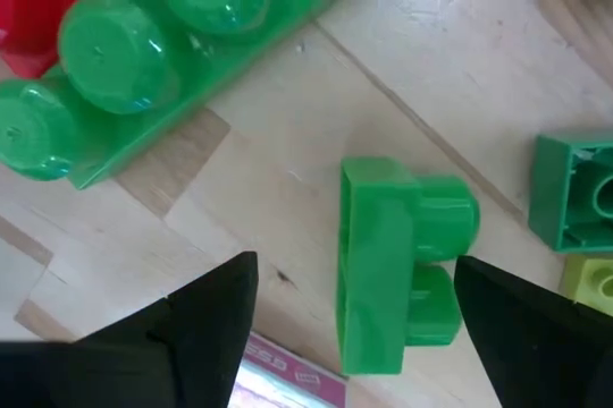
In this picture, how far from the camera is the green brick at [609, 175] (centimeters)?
9.9 centimeters

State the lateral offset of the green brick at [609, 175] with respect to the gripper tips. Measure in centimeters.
6.7 centimeters right

